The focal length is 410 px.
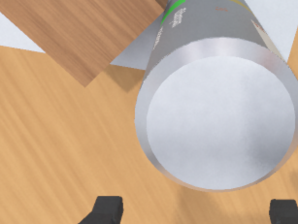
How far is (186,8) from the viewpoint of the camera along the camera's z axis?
0.168 meters

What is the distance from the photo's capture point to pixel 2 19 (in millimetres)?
254

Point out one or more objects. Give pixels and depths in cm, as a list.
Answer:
- can [217,94]: 11.7 cm

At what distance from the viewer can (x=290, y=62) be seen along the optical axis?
0.806 ft

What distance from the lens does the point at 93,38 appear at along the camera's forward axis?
196 millimetres

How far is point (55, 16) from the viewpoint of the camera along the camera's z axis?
7.61 inches

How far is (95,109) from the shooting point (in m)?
0.272
